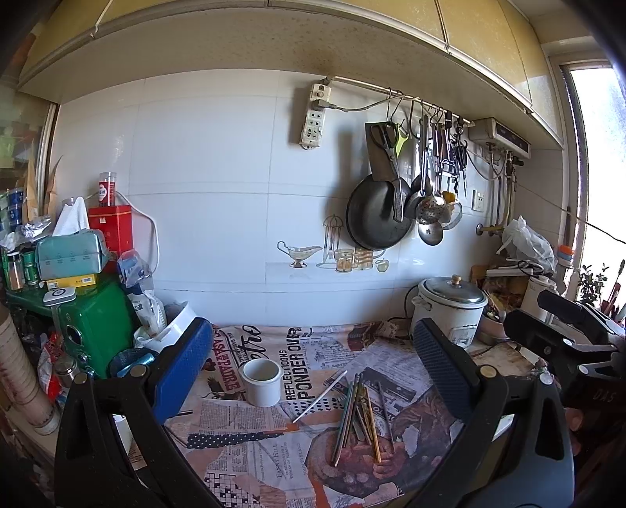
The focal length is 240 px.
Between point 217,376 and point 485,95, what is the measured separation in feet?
3.610

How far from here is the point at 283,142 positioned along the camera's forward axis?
0.617 metres

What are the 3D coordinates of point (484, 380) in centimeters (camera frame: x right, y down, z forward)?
(6.1, 4.6, 6.0)

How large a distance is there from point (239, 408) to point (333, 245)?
1.712ft

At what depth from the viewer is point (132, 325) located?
19.53 inches

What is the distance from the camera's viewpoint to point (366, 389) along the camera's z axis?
0.535 m

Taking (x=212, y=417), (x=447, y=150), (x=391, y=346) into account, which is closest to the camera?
(x=212, y=417)

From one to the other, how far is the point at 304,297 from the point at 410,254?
15.45 inches

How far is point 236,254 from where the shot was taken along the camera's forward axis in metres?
0.663

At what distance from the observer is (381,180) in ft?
2.035

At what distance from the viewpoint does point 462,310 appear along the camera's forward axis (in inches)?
23.41

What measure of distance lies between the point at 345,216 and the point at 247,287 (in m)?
0.361

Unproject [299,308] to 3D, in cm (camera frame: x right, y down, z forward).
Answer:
(-4.5, 17.9, 74.4)

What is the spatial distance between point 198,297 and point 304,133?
0.566 metres

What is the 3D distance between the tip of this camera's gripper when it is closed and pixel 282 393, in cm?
50.2

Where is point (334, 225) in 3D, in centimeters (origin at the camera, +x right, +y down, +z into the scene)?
(6.2, -7.8, 70.6)

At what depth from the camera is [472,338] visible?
2.054 feet

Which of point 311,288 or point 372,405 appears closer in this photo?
point 372,405

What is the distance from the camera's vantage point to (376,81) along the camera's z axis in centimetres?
57.9

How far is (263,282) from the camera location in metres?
0.700

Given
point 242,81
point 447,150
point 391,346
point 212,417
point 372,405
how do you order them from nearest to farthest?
1. point 212,417
2. point 372,405
3. point 242,81
4. point 447,150
5. point 391,346

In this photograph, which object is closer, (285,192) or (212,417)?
(212,417)

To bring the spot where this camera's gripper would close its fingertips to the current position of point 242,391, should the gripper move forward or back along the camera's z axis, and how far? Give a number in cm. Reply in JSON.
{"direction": "forward", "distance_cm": 36.9}

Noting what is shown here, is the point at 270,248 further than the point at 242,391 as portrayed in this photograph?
Yes

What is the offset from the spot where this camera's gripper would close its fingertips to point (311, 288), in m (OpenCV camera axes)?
(-0.006, 0.078, 0.608)

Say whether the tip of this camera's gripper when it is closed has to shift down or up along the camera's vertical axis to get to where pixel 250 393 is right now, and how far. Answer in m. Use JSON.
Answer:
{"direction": "down", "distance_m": 0.276}

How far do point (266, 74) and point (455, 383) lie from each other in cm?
77.0
